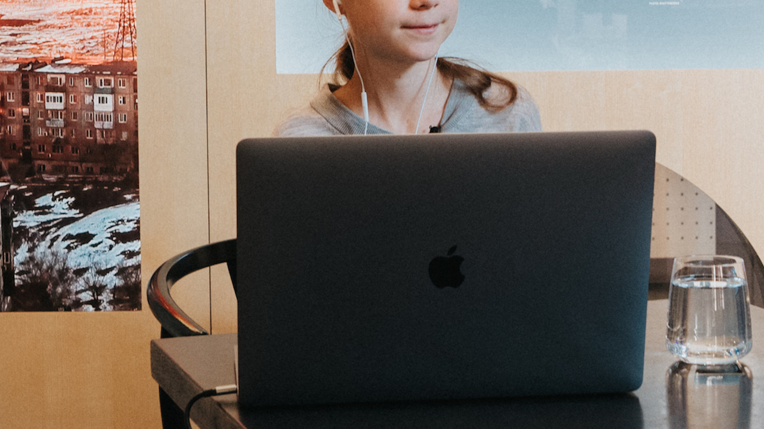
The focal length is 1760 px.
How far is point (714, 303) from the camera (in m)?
1.602
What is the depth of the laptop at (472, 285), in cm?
149.9
